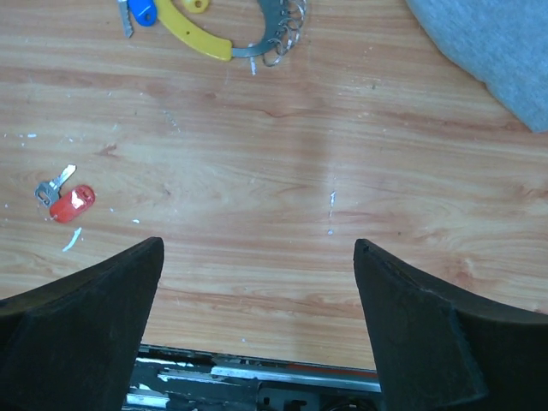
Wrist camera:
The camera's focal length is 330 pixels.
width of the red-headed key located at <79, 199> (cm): 2.2
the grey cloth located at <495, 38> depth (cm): 25.0
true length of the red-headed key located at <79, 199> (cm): 4.8
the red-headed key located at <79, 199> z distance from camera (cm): 32.1
